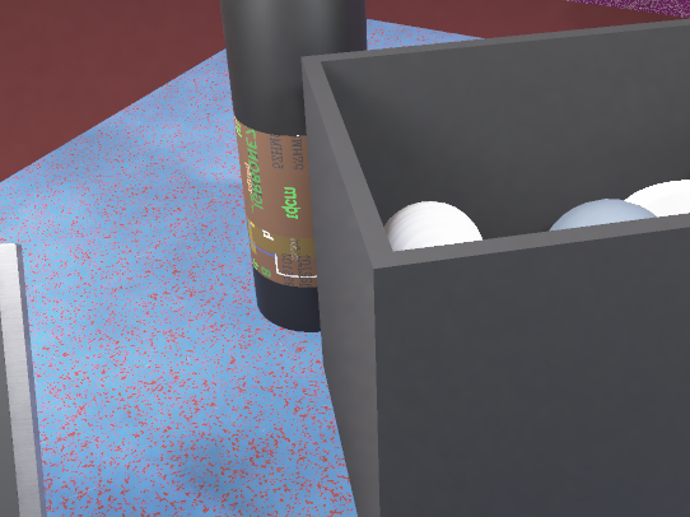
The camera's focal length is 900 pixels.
Operator: What depth would a depth sensor at the camera report for the spot at pixel 280,516 (centimetres)? Just the number.
Robot: 50.5
Operator: What's the distance to the spot at pixel 544,509 from the camera position (centimetres)? Just the number.
Robot: 41.6
Operator: Please tell me the depth of the spot at pixel 88,87 as seen from the camera. (Unit: centimetres) Just the number.
Robot: 248.9
Operator: how far away is the spot at pixel 605,153 from the camera in this shot
(Unit: centimetres) Just the number.
Robot: 54.0
Operator: How far does the spot at pixel 17,492 lie from the point of view of this shot (centimetres)? Just the number.
Robot: 39.1
Operator: Is it the spot at pixel 465,456 or the spot at pixel 430,96 that's farther from the camera?
Robot: spot at pixel 430,96
